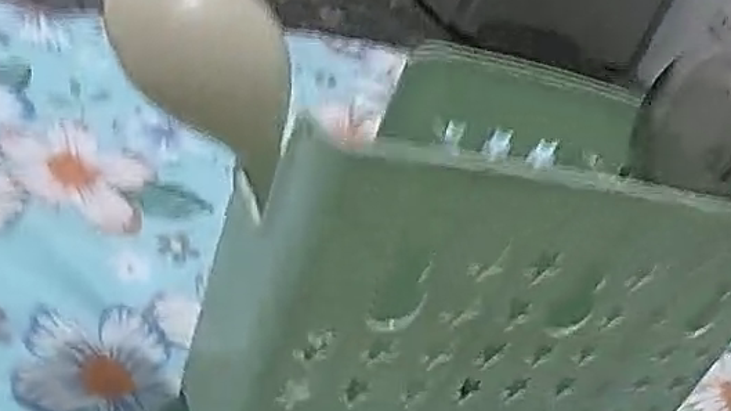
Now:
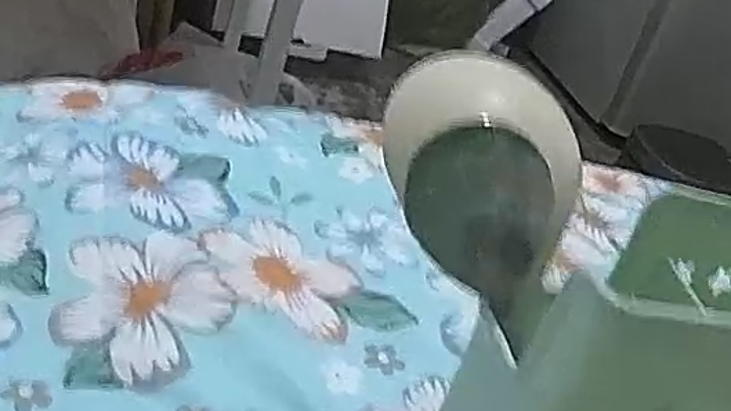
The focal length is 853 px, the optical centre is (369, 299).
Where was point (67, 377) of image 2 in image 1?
out of view
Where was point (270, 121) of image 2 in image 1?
[76, 25]
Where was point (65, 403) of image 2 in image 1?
out of view
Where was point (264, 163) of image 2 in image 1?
[65, 67]
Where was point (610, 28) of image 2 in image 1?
out of view
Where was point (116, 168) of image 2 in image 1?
out of view
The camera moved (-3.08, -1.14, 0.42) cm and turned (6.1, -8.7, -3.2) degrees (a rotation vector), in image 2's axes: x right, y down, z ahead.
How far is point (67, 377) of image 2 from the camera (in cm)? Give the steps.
In image 1: out of view, so can't triangulate
Estimated depth ≈ 27.9 cm
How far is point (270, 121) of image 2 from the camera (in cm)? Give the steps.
In image 1: (76, 25)
Lens distortion: too large to triangulate
Estimated depth ≈ 45.4 cm
